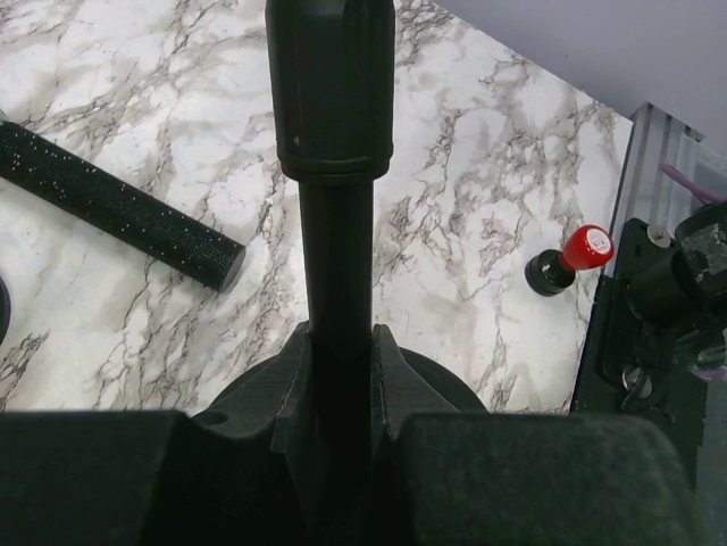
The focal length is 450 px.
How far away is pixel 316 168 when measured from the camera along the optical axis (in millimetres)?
86

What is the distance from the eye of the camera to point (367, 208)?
0.096 m

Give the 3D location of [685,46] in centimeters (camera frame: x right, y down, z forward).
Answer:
(37.0, -27.0, 51.3)

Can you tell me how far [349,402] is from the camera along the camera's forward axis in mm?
84

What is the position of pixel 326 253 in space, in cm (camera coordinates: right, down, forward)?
(-0.9, -0.6, 9.9)

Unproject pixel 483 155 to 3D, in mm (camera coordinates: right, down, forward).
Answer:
(123, -131, 473)

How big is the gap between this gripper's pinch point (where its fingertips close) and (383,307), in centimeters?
22.1

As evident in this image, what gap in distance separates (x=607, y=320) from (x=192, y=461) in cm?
45.7

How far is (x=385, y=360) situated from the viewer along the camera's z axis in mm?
108

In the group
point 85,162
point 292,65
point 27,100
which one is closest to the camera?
point 292,65

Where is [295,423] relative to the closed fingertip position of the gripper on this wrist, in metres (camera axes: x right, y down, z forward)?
(-0.005, 0.004, -0.079)

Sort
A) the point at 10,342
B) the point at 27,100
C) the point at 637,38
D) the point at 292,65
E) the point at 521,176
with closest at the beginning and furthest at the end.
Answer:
1. the point at 292,65
2. the point at 10,342
3. the point at 27,100
4. the point at 521,176
5. the point at 637,38

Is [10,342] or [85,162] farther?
[85,162]

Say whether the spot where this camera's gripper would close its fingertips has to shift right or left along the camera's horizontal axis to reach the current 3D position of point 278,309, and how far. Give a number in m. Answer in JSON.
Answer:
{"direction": "left", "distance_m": 0.062}

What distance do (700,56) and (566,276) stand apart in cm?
35.0

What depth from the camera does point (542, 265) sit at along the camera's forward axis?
408 millimetres

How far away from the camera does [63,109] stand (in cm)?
36.4

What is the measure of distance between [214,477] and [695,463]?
0.481 m

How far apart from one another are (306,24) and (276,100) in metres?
0.015

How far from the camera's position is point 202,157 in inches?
15.00

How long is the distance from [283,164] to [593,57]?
0.615 meters

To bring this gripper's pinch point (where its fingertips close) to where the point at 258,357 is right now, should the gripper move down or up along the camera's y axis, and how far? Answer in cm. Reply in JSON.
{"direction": "down", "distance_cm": 3.9}

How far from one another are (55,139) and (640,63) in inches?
25.07

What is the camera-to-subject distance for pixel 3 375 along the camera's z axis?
0.278m

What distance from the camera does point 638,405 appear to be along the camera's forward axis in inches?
15.30

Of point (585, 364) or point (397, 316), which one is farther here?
point (585, 364)
